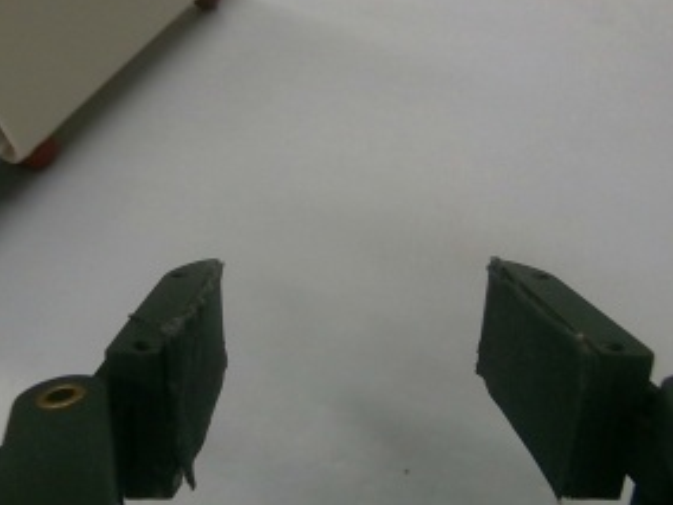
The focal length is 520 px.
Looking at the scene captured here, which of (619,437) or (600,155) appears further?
(600,155)

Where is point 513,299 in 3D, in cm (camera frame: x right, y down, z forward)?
(3.0, 0.8, 9.0)

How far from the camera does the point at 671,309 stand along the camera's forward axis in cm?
15.8

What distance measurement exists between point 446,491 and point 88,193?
0.493 feet

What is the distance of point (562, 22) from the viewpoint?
250mm

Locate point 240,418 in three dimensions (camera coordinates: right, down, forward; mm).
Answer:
(-26, 44, 135)

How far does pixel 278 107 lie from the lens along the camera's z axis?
20.9 centimetres

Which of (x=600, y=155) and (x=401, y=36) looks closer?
(x=600, y=155)

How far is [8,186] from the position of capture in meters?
0.18

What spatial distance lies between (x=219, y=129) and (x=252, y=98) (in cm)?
2.2

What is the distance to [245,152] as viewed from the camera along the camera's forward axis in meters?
0.19

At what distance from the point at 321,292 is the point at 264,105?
0.302 ft

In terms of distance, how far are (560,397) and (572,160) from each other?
0.14 m

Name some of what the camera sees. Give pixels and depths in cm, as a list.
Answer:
- box [46, 48]: 15.9 cm

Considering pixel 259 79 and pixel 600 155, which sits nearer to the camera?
pixel 600 155

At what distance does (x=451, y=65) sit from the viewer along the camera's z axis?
22.8 centimetres

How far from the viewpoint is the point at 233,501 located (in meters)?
0.12

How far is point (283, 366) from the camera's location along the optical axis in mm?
144
